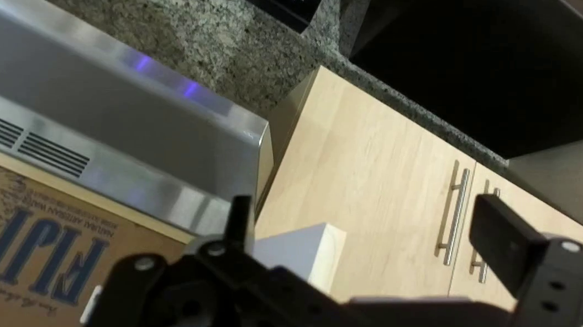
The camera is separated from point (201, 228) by 24 in.
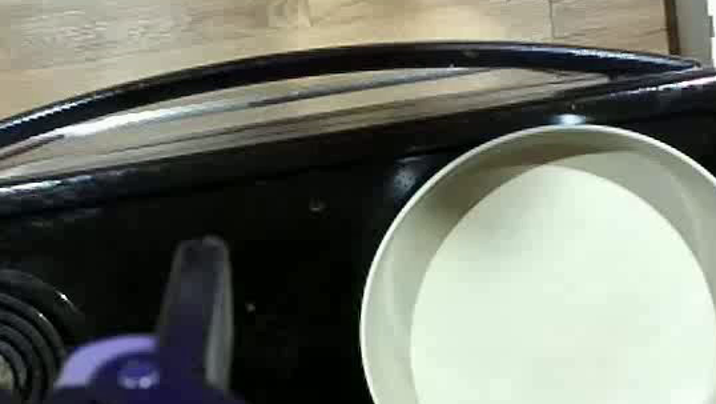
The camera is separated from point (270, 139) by 29 in.
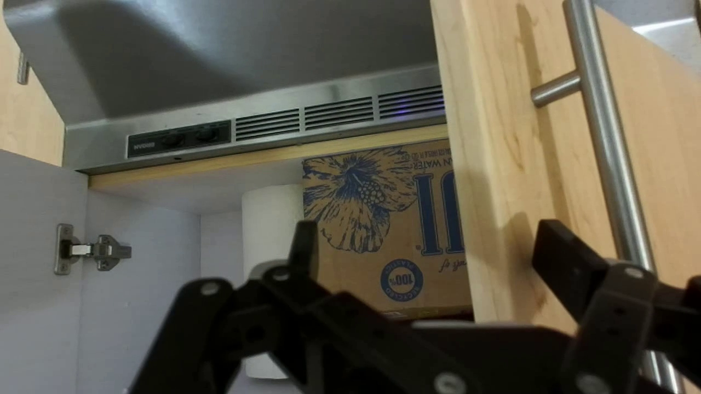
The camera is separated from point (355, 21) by 16 in.
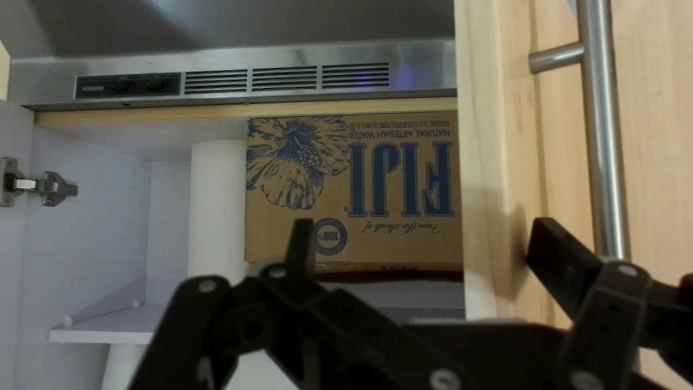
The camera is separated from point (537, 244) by 6 in.
